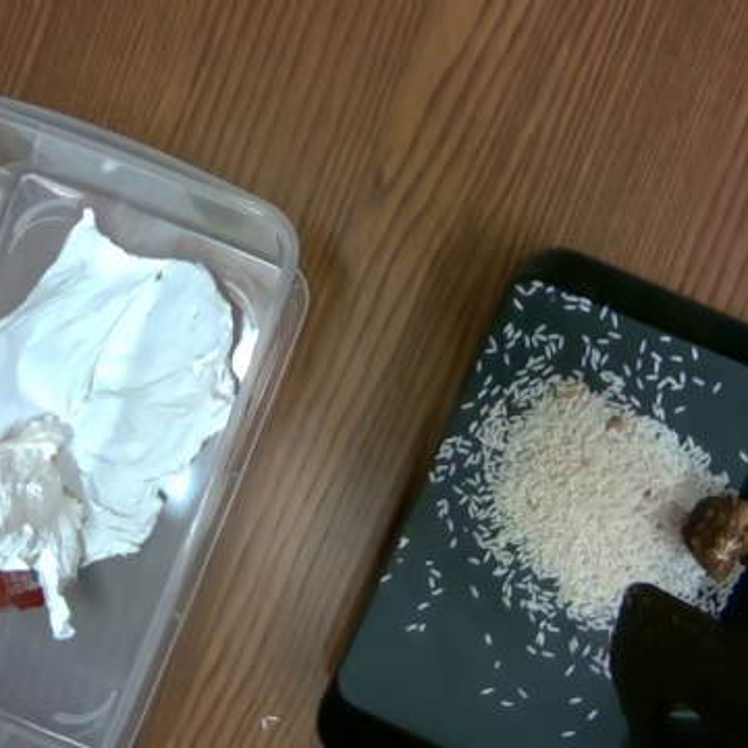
Is the black tray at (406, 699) inside 100 millimeters of the manipulator's finger tips?
(a) Yes (b) No

b

